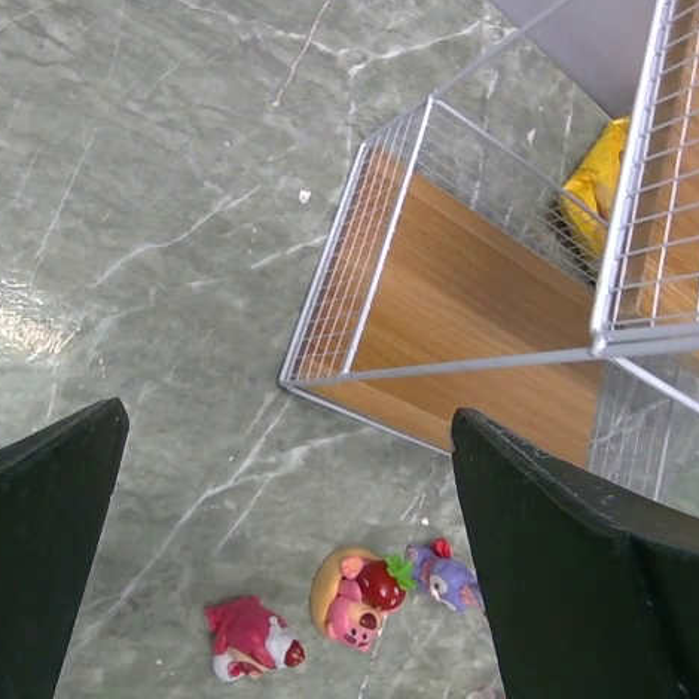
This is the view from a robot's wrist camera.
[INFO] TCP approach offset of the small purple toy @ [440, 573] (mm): 52
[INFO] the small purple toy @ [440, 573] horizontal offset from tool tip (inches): right 4
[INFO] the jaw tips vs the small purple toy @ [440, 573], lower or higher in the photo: higher
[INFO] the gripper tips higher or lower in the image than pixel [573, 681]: higher
